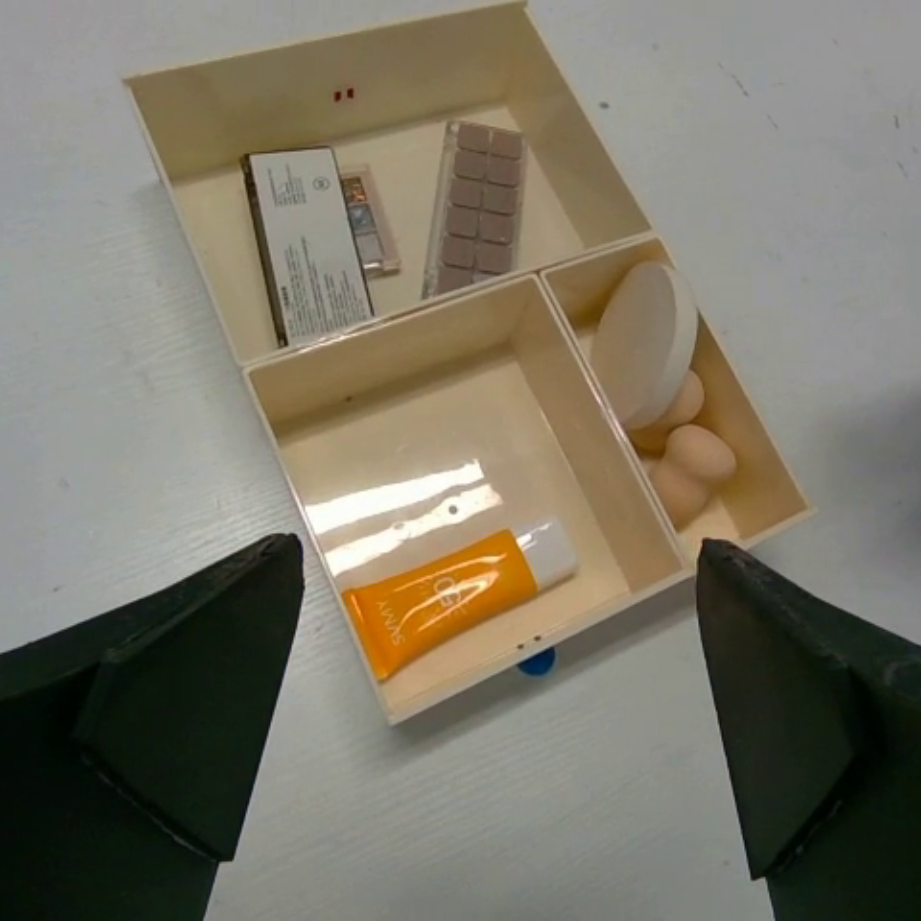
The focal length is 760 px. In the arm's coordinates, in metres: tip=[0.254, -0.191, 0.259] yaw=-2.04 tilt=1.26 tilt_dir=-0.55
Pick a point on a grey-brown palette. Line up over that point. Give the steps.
Grey-brown palette: pixel (474, 238)
Where the gripper would land: (403, 671)
Gap right in the picture ≈ 0.026 m
Gap up in the picture ≈ 0.245 m
Picture right, in the arm's axes = (cos(yaw), sin(yaw)) = (cos(-2.04), sin(-2.04)) = (-0.452, -0.892)
Picture up, in the arm's axes = (-sin(yaw), cos(yaw)) = (0.892, -0.452)
Move = gap right × picture right + gap up × picture up = 0.026 × (-0.452, -0.892) + 0.245 × (0.892, -0.452) = (0.207, -0.134) m
New position = tip + move = (0.254, -0.191) + (0.207, -0.134) = (0.461, -0.325) m
Length of the move = √(0.207² + (-0.134)²) = 0.247 m
Lined up to begin with (within 0.02 m)? 0.247 ≥ 0.02, so no
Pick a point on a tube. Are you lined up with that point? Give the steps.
Tube: pixel (411, 613)
Where the gripper would land: (403, 671)
Gap right in the picture ≈ 0.002 m
Gap up in the picture ≈ 0.027 m
Picture right, in the arm's axes = (cos(yaw), sin(yaw)) = (cos(-2.04), sin(-2.04)) = (-0.452, -0.892)
Picture up, in the arm's axes = (-sin(yaw), cos(yaw)) = (0.892, -0.452)
Move = gap right × picture right + gap up × picture up = 0.002 × (-0.452, -0.892) + 0.027 × (0.892, -0.452) = (0.023, -0.014) m
New position = tip + move = (0.254, -0.191) + (0.023, -0.014) = (0.277, -0.205) m
Length of the move = √(0.023² + (-0.014)²) = 0.027 m
Lined up (within 0.02 m)? 0.027 ≥ 0.02, so no
